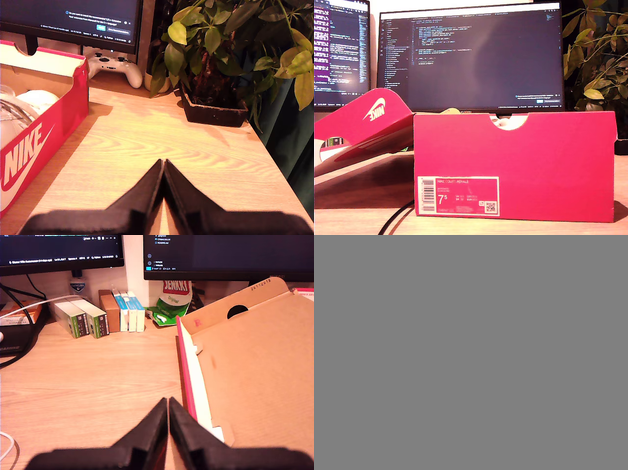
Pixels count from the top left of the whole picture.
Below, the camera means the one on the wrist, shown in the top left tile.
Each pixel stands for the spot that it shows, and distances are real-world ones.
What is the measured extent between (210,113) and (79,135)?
0.803 ft

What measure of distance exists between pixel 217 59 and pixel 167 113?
0.148 m

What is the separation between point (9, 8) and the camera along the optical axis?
0.410m

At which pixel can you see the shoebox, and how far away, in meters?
(44, 132), 0.280 meters

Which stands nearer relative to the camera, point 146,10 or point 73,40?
point 73,40

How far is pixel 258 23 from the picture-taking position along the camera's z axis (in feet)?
1.174

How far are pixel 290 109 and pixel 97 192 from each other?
0.501m

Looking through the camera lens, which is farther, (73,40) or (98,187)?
(73,40)

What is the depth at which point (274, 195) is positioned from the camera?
1.038 feet

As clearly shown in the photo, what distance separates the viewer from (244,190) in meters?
0.316

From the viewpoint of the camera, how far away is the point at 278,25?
34.3cm

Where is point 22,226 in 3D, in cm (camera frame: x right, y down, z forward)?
(-13.9, 11.1, 22.6)

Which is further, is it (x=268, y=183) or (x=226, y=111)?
(x=226, y=111)

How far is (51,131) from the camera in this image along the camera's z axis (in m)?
0.297

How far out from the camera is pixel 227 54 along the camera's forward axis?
15.69 inches

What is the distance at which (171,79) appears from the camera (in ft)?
1.625

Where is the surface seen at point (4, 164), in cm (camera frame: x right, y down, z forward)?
(-14.8, 4.5, 21.4)

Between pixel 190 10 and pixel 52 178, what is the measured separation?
13.28 inches
